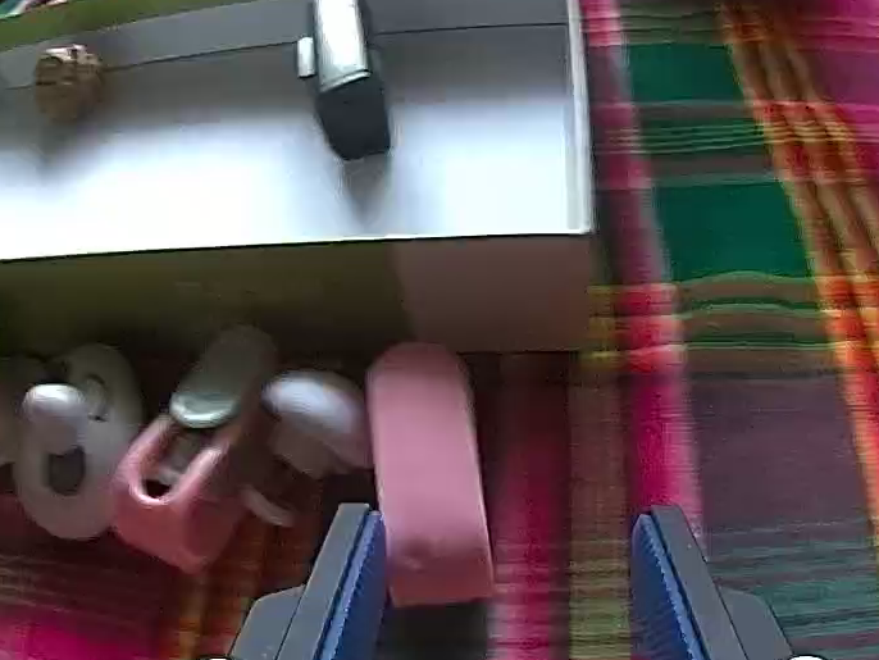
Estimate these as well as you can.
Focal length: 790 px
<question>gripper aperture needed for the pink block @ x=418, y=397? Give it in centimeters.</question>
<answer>1.7</answer>
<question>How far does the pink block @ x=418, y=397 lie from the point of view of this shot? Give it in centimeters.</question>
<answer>14.1</answer>
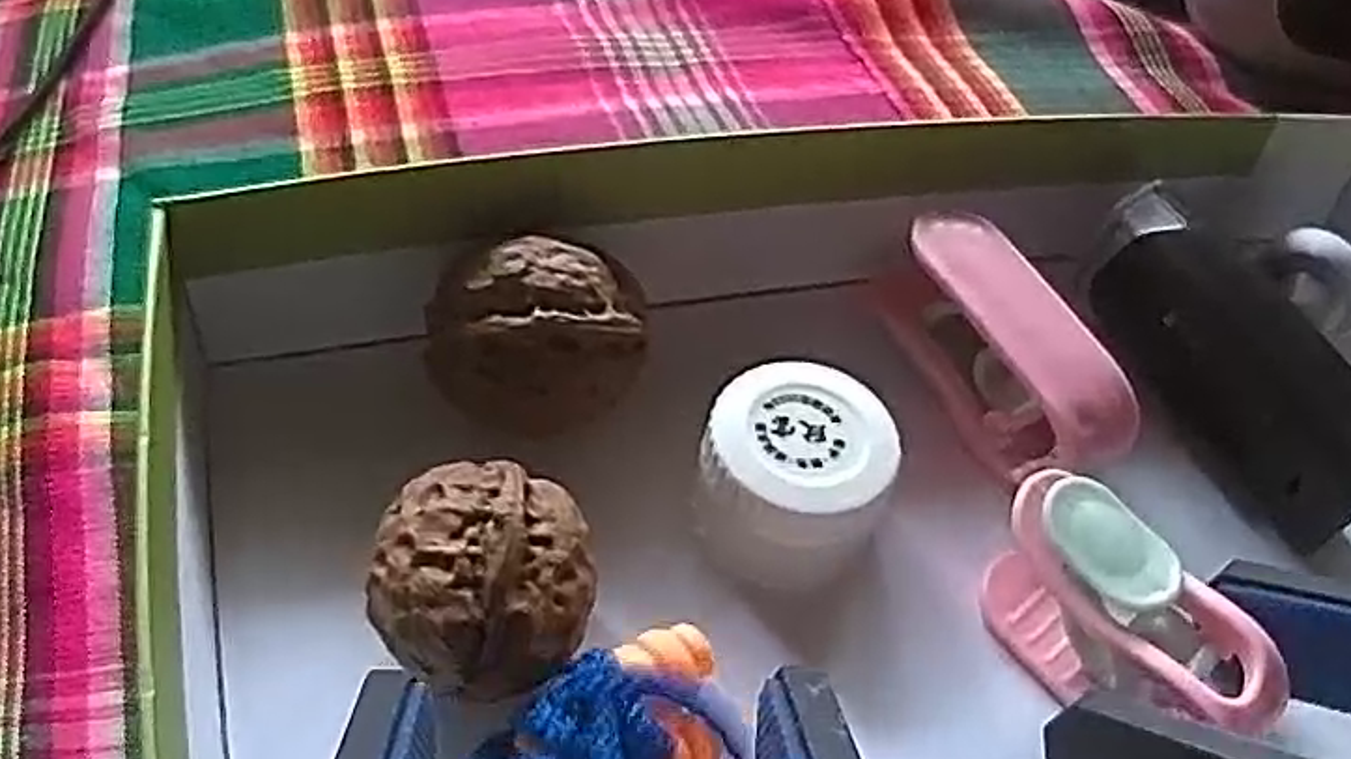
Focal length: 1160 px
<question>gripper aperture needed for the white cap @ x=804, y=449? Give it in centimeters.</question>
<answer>2.6</answer>
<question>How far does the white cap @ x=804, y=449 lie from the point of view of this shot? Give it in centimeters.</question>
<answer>15.3</answer>
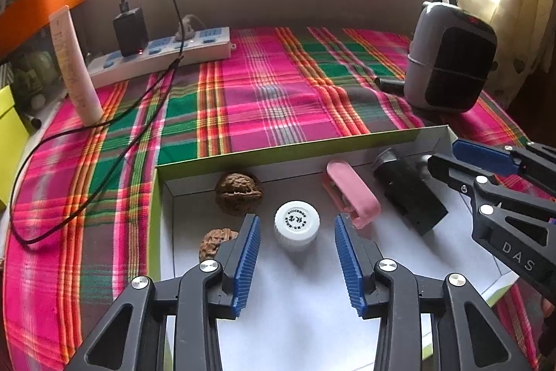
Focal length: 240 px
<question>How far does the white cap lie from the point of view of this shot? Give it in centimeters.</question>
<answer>13.6</answer>
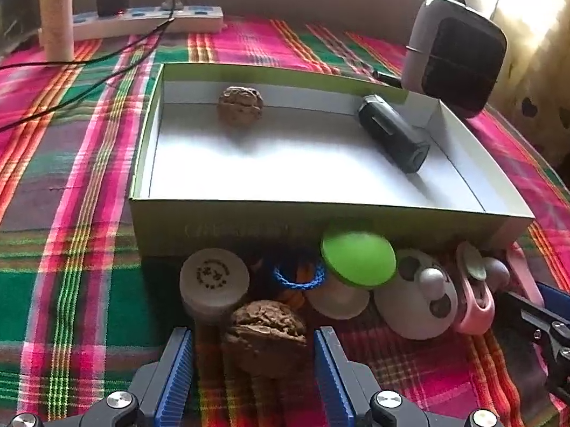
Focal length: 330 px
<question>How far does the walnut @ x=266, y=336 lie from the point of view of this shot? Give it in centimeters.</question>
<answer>11.0</answer>
